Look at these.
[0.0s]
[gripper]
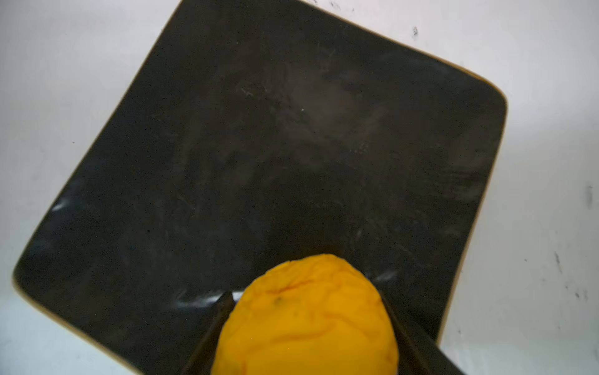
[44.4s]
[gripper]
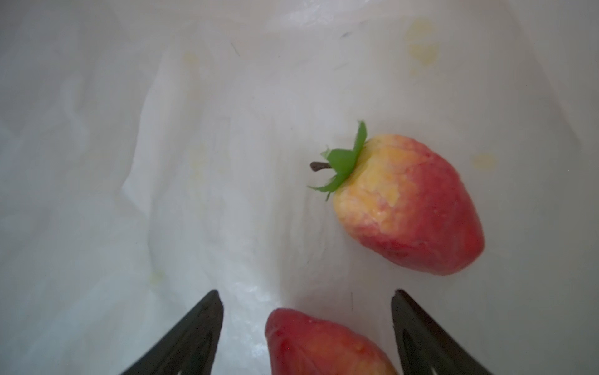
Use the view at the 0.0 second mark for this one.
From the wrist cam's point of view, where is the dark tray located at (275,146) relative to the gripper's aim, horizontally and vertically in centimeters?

Left 1.6cm; up 5.0cm.

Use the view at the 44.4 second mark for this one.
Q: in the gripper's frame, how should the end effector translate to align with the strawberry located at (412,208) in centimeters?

Right 4.5cm; up 4.0cm.

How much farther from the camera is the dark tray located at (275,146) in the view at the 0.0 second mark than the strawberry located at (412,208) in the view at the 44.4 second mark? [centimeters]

3.7cm.

